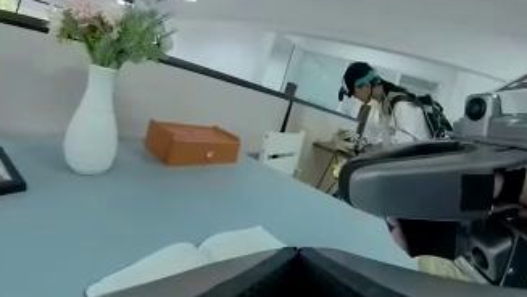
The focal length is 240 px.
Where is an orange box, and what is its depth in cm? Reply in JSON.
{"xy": [174, 144], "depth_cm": 55.3}
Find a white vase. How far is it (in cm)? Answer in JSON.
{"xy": [91, 138], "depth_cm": 36.5}
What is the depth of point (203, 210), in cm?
42.3
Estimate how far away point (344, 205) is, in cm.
68.0
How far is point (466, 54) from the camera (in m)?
2.767
